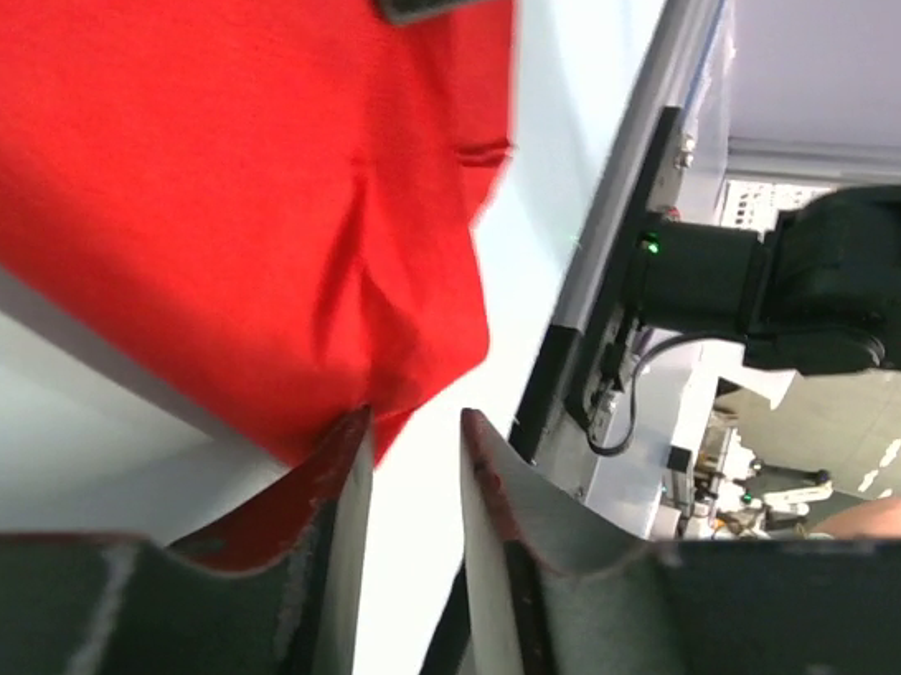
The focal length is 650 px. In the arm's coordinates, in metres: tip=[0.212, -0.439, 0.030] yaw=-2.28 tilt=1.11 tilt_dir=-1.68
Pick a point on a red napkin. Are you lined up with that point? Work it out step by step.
Red napkin: pixel (240, 172)
Spot straight below the gripper: (337, 403)
Gap right in the picture ≈ -0.027 m
Gap up in the picture ≈ 0.057 m
Picture right, in the arm's axes = (cos(yaw), sin(yaw)) = (cos(-2.28), sin(-2.28)) = (-0.651, -0.759)
Picture up, in the arm's axes = (-sin(yaw), cos(yaw)) = (0.759, -0.651)
Move = gap right · picture right + gap up · picture up = -0.027 · (-0.651, -0.759) + 0.057 · (0.759, -0.651) = (0.061, -0.017) m
New position = tip + move = (0.212, -0.439) + (0.061, -0.017) = (0.273, -0.456) m
Distance to move = √(0.061² + (-0.017)²) = 0.063 m
Lined up (within 0.02 m)? 0.063 ≥ 0.02, so no
